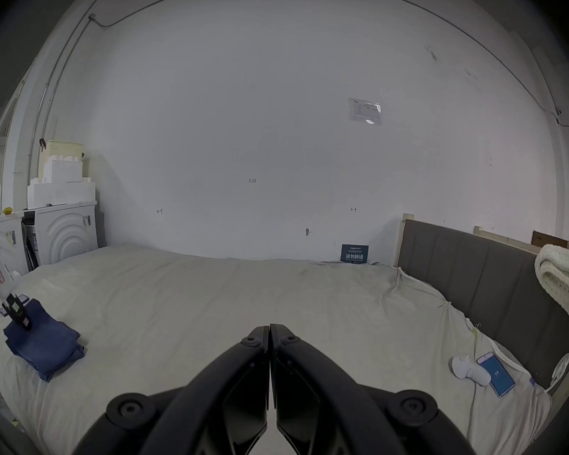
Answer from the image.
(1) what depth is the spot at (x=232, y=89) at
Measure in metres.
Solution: About 1.060 m.
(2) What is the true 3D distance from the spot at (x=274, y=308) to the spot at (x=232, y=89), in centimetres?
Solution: About 127.5 cm.
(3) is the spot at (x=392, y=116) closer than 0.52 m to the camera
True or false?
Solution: False.
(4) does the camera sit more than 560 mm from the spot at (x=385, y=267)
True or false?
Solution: True.
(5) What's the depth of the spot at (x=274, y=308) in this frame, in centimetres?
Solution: About 60.9 cm.
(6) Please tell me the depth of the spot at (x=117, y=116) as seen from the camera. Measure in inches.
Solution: About 42.1 in.
